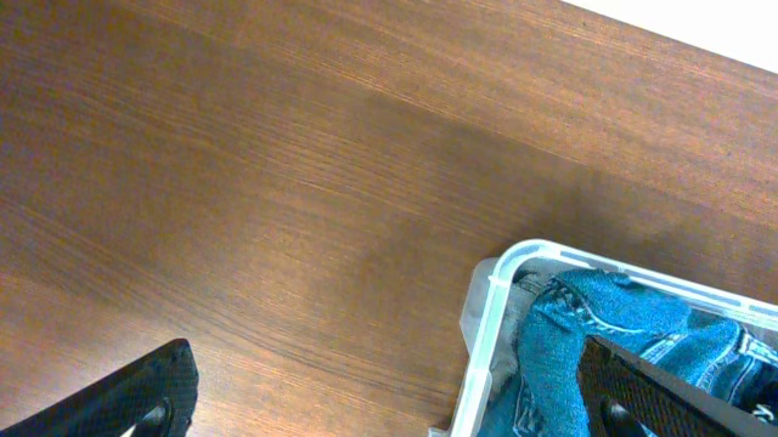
**Question:** Distance of the jeans at (592, 302) from the lens? Tell me briefly.
**Answer:** Somewhere near 9.6 in.

**Question:** left or right to line up w/ the jeans at (592, 302)? Tell me briefly.
**Answer:** Going by the photo, right.

